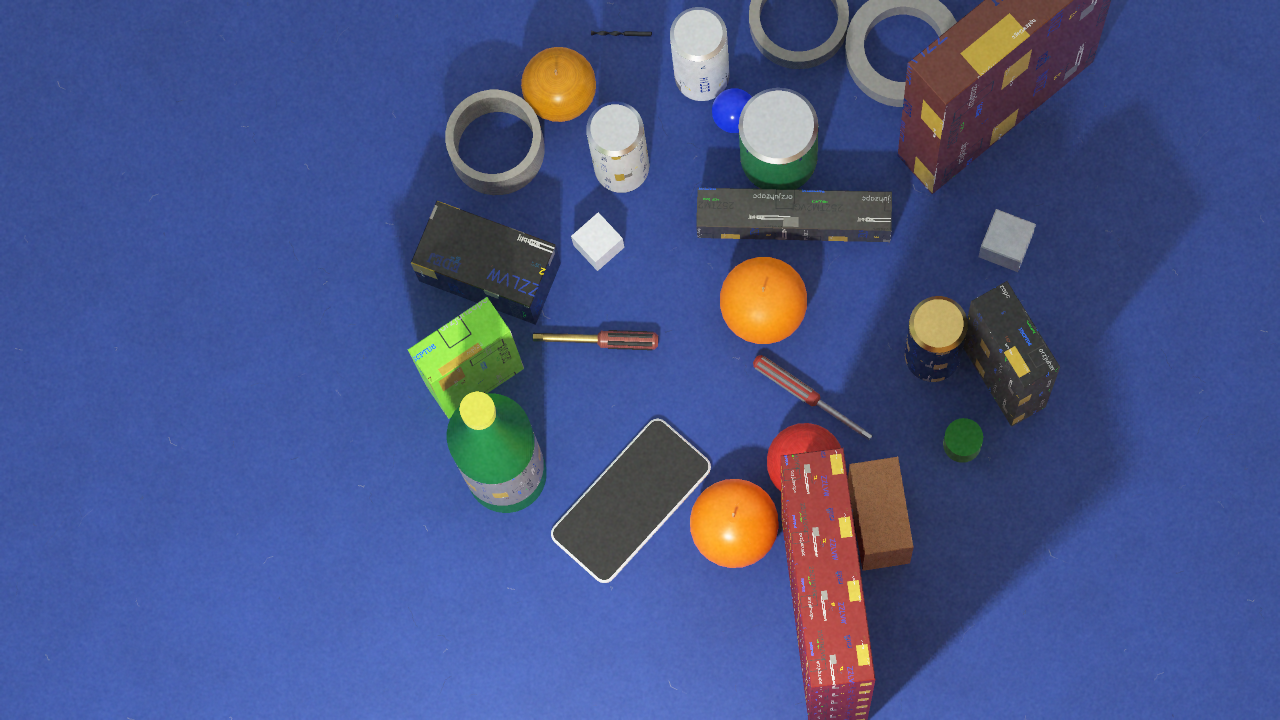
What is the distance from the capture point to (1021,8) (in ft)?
9.536

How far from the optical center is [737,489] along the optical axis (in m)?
3.055

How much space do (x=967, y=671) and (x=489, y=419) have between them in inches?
21.52

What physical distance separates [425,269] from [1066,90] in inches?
25.21

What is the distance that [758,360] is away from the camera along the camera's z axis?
3.136 metres

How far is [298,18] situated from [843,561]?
0.849 m

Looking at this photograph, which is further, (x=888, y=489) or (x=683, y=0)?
(x=683, y=0)

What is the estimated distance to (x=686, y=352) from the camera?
10.354ft

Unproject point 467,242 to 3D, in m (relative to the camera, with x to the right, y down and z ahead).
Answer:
(-0.162, -0.110, 3.113)

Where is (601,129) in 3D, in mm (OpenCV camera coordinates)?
(-36, -213, 3068)

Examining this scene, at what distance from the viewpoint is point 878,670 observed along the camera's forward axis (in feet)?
10.111

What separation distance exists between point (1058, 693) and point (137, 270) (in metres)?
0.964

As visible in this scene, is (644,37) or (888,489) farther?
(644,37)

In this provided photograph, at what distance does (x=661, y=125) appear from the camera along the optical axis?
320.6 cm

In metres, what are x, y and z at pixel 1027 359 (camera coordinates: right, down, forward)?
(0.345, 0.000, 2.958)

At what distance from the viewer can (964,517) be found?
3.109m

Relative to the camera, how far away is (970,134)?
10.076 ft

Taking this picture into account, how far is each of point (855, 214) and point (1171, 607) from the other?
470 millimetres

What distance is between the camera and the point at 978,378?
123.53 inches

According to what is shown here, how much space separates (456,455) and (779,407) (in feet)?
1.165
